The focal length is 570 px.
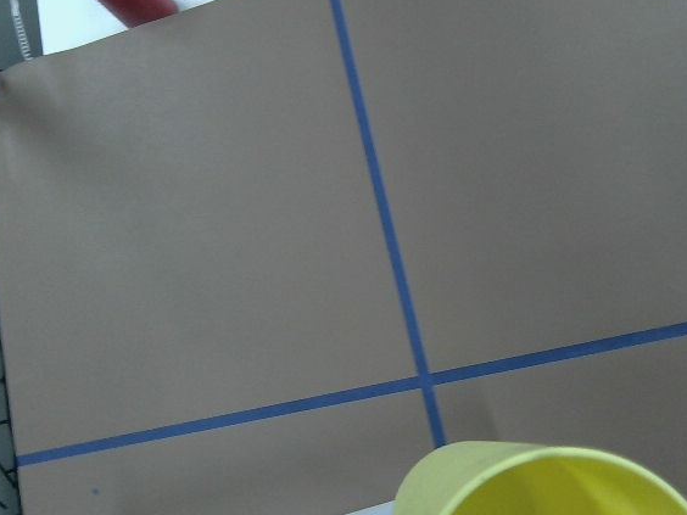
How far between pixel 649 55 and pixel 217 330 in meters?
0.438

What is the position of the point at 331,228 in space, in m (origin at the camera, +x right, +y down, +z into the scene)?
(-0.010, -0.026, 0.504)

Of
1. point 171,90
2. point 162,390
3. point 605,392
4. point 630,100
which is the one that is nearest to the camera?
point 605,392

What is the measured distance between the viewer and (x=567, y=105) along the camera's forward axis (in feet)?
1.552

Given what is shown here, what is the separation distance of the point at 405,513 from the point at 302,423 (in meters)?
0.312

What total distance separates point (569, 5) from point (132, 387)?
0.516 meters

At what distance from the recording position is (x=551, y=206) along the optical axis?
46.4cm

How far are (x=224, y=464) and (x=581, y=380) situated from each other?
1.007 ft

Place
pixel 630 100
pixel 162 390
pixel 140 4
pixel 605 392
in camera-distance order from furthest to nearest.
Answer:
1. pixel 140 4
2. pixel 162 390
3. pixel 630 100
4. pixel 605 392

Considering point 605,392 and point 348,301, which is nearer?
point 605,392

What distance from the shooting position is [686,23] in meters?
0.461

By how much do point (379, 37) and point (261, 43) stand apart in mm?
115

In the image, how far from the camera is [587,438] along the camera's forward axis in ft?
1.414

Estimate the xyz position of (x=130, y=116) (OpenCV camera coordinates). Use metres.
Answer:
(-0.210, -0.139, 0.567)

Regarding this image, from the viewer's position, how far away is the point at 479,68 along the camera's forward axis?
0.495m

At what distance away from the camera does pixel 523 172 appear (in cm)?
47.3

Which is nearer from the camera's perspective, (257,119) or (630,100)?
(630,100)

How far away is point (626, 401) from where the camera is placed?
42.9cm

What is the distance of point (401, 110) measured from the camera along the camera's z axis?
1.659ft

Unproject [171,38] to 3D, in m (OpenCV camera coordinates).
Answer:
(-0.171, -0.218, 0.571)

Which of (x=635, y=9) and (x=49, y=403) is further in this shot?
(x=49, y=403)

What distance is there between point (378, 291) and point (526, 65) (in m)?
0.233

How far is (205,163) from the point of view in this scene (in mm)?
542
